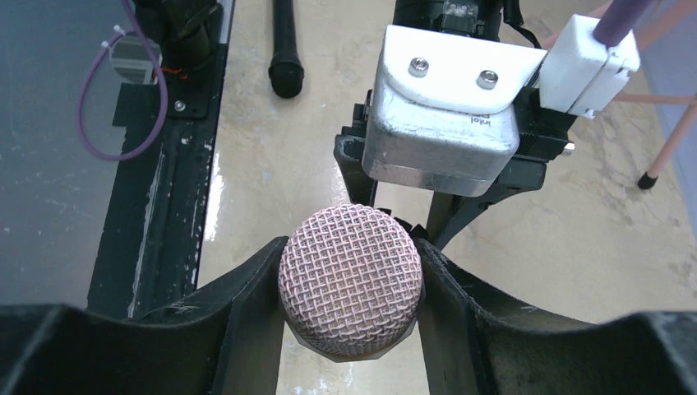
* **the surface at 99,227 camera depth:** 42cm.
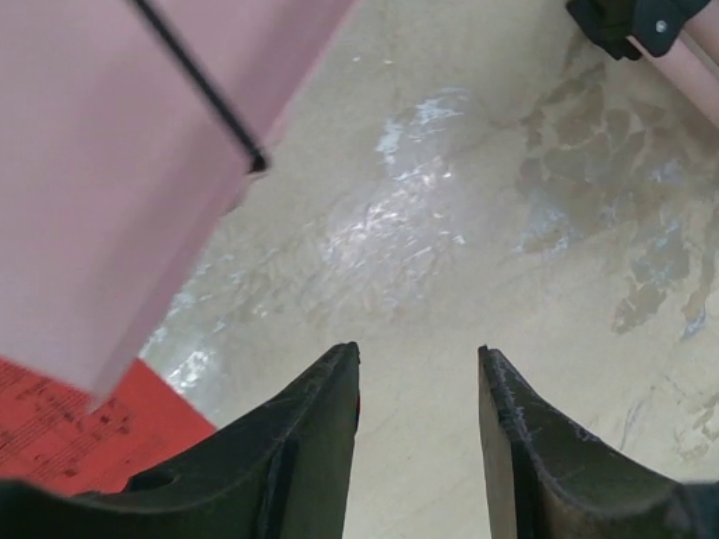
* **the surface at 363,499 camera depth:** 29cm.
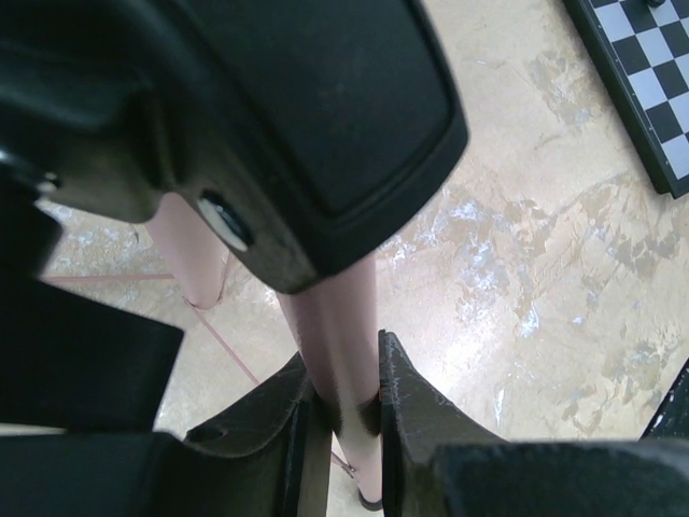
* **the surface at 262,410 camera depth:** 8cm.
